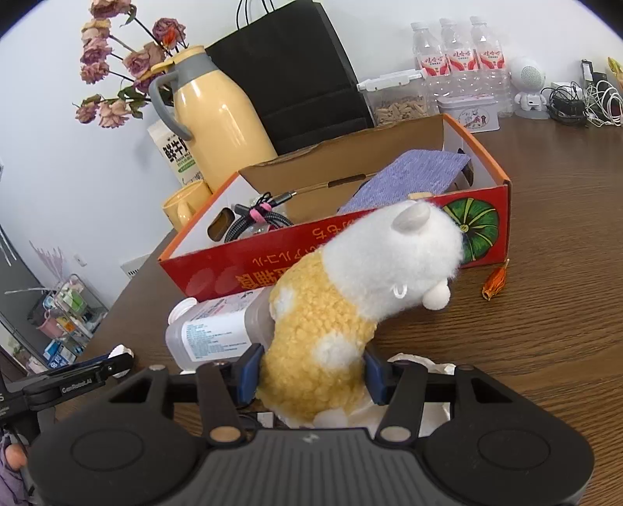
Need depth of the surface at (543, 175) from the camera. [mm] It's roughly 251 mm from the lens.
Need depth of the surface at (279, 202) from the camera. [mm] It's roughly 304 mm from the lens.
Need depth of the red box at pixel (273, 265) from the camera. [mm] It's roughly 244 mm from the lens.
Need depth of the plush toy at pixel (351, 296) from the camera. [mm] It's roughly 118 mm from the lens.
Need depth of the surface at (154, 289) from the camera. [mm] It's roughly 412 mm from the lens.
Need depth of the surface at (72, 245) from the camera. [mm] It's roughly 1167 mm from the lens.
